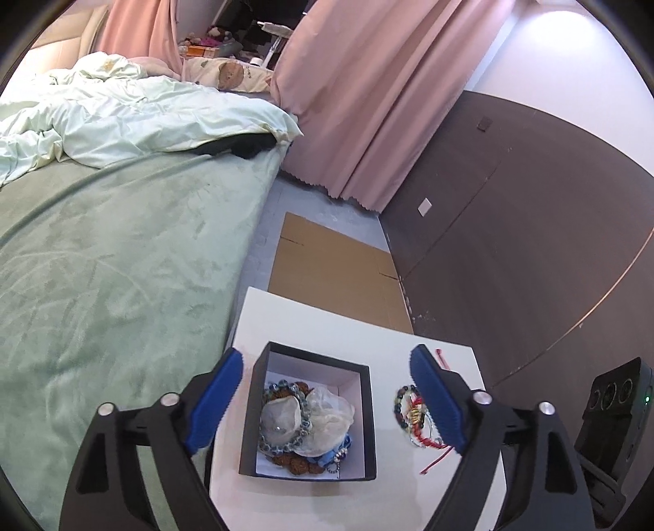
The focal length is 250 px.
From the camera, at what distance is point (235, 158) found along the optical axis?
0.56 m

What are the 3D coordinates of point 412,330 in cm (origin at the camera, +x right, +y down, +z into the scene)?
(40.6, 23.8, 113.9)

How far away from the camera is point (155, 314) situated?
22.8 cm

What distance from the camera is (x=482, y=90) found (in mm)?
1011

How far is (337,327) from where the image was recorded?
34.0 cm

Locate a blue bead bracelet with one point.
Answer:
[285,416]

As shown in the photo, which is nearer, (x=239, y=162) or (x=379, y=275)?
(x=239, y=162)

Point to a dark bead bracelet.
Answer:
(402, 404)

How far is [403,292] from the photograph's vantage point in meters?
1.31

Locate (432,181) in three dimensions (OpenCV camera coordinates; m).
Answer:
(0.625, -0.588, 1.316)

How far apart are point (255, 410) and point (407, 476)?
21.0 cm

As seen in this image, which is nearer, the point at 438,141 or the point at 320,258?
the point at 320,258

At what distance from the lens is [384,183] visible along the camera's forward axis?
5.095ft

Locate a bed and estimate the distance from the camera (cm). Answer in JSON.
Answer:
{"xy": [114, 260], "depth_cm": 23.3}

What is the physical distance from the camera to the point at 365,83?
3.559 feet

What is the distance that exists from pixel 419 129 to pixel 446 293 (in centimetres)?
103.0

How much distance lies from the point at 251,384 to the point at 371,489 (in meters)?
0.18

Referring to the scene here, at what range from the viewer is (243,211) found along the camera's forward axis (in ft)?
1.43

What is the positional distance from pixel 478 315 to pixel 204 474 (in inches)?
37.48

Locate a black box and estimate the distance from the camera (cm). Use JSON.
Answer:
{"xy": [307, 412], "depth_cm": 21.0}

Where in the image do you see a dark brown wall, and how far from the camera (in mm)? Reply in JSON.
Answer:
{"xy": [511, 228], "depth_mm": 759}

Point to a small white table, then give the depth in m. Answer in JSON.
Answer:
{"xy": [327, 326], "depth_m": 0.333}

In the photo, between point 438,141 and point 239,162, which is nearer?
point 239,162
